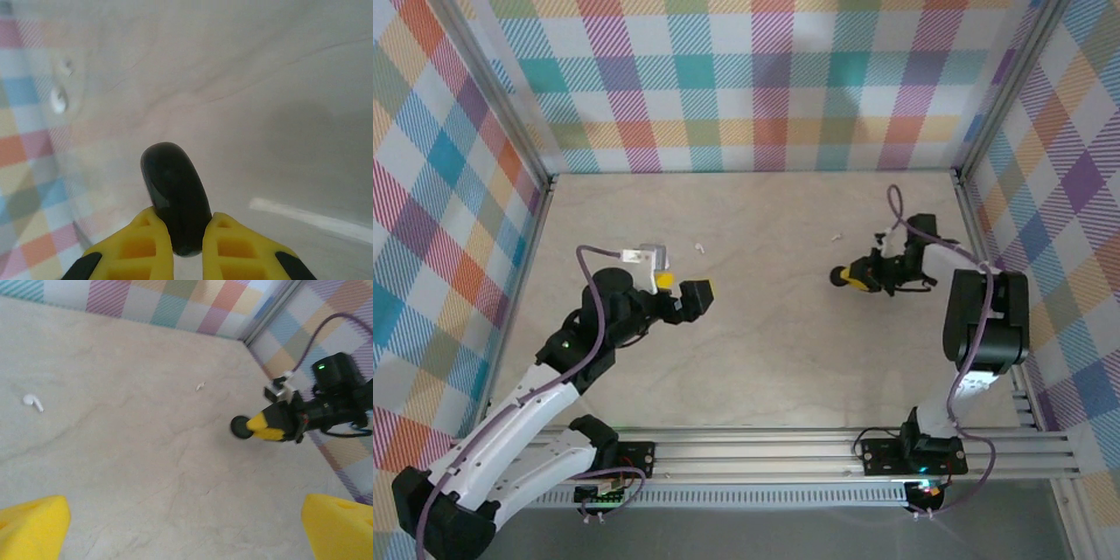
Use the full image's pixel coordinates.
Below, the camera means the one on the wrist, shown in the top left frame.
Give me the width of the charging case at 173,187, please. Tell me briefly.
That'd be about 21 millimeters.
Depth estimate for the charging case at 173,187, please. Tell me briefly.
The camera is 81 millimeters from the charging case at 173,187.
